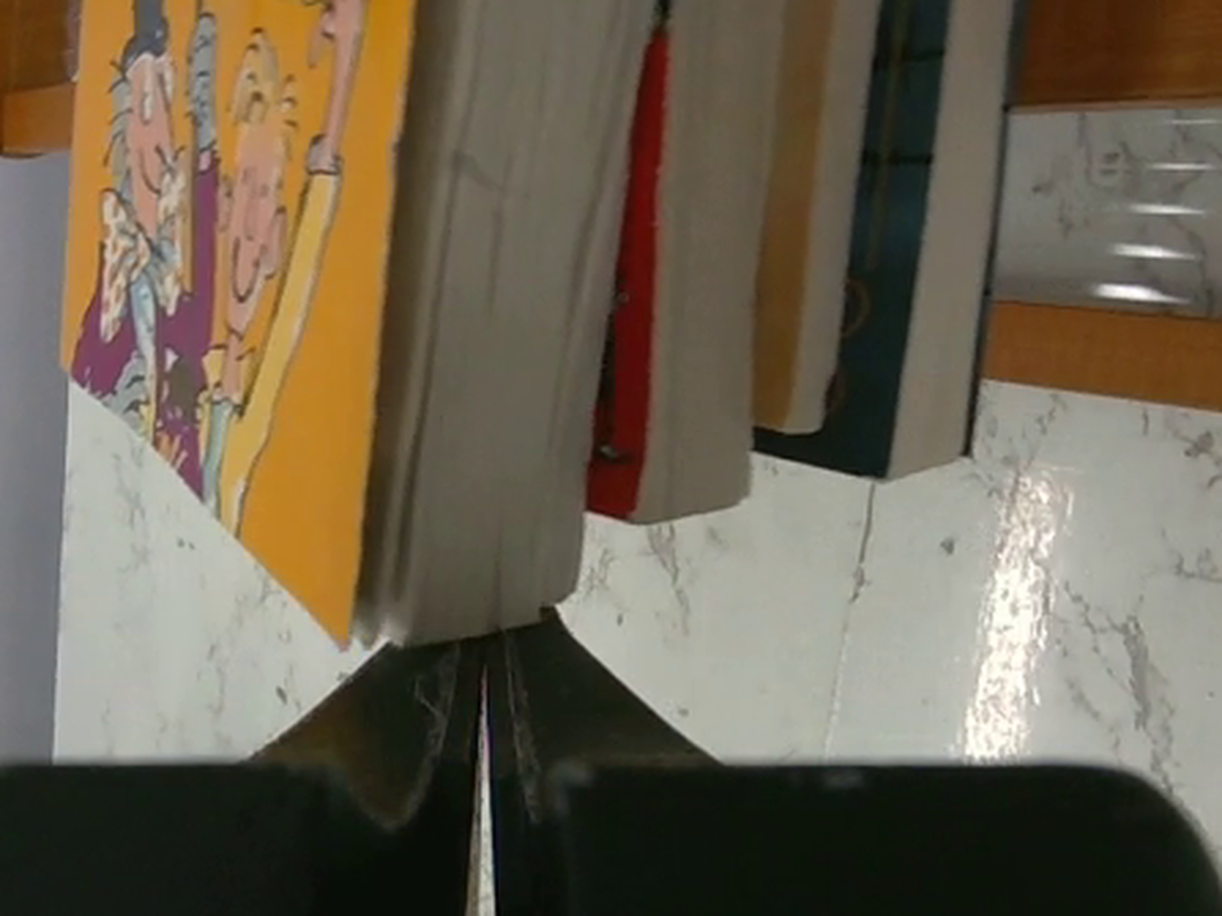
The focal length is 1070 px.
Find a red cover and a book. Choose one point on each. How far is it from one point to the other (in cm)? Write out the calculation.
Red cover: pixel (624, 395), depth ≈ 11.2 cm
Book: pixel (903, 386), depth ≈ 12.2 cm
Offset across the image ≈ 3.3 cm
Depth offset = 12.2 − 11.2 = 1.0 cm
Distance = √(offset across the image² + depth offset²) = √(3.3² + 1.0²) = 3.4 cm
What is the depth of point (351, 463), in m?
0.107
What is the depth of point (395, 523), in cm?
10.6
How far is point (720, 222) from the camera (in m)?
0.112
